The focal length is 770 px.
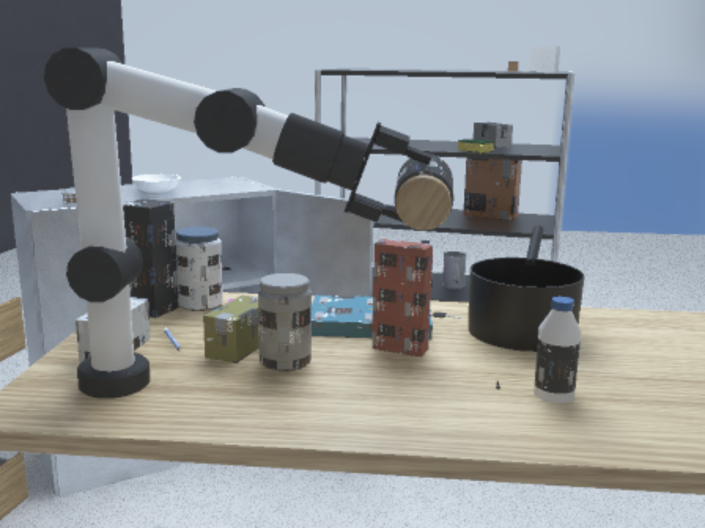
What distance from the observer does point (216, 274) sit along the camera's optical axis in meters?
1.488

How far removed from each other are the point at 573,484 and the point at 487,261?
22.51 inches

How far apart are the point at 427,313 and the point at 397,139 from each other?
1.239ft

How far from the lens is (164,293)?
57.52 inches

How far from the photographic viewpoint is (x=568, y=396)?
111.9 centimetres

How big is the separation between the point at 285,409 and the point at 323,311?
1.142 feet

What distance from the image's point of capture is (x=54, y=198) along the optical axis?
218.5 cm

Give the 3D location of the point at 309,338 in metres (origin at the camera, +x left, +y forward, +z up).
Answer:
(0.069, 1.222, -0.119)

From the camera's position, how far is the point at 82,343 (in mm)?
1223

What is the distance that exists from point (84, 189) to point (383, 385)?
1.700ft

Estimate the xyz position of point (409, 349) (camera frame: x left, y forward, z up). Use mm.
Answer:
(-96, 1284, -144)

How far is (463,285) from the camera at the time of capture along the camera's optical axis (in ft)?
8.659

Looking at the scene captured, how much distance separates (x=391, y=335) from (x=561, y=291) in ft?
0.963

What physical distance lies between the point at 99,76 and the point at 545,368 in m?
0.734

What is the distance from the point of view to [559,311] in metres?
1.100

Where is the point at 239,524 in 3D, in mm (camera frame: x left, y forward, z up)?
(313, 2126, -725)

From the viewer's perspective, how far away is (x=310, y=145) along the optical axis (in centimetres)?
99.5

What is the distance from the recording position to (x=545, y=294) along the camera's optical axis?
1.283 m
